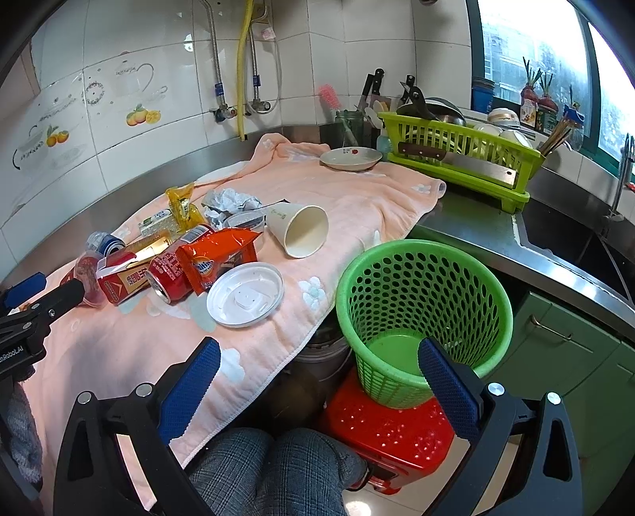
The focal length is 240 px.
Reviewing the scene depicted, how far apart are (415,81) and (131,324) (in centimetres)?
102.1

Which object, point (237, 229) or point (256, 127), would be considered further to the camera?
point (256, 127)

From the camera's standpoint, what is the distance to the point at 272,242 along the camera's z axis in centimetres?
38.0

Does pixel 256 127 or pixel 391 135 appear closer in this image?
pixel 391 135

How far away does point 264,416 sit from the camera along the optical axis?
2.166ft

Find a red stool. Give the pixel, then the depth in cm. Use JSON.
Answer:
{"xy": [389, 433], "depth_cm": 38.5}

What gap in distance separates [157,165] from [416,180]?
66.9 centimetres

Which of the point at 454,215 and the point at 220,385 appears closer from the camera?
the point at 220,385

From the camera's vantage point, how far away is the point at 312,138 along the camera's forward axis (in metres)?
0.757

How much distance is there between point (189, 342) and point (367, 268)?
0.290 metres

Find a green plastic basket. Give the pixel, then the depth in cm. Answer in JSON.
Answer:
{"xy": [421, 310], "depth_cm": 48.6}

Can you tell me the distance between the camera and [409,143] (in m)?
0.508

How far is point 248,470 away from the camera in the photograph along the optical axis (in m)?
0.233

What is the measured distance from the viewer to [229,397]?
8.48 inches

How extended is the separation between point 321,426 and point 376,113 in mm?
917

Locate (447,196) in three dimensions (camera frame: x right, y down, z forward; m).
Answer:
(0.316, -0.178, 0.511)

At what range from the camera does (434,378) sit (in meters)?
0.088

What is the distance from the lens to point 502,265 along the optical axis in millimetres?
344

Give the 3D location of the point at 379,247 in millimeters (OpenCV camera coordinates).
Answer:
(107, -38, 408)
